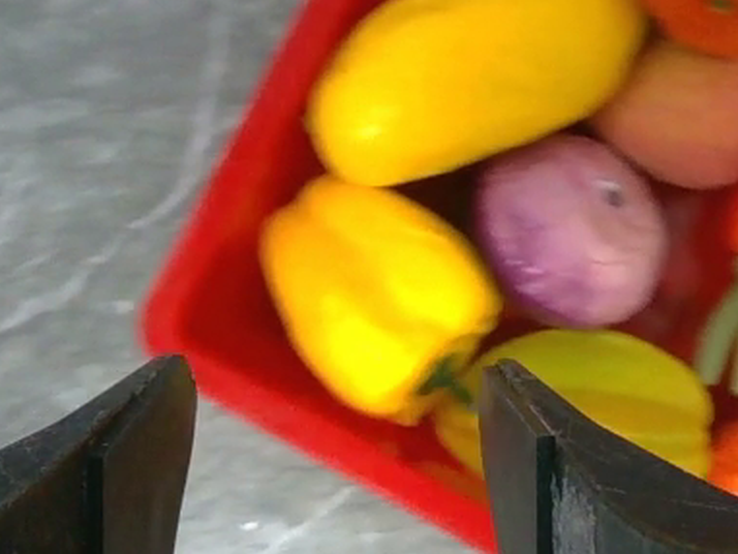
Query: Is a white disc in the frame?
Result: No
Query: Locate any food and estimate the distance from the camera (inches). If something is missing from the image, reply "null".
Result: column 376, row 289, 11.3 in
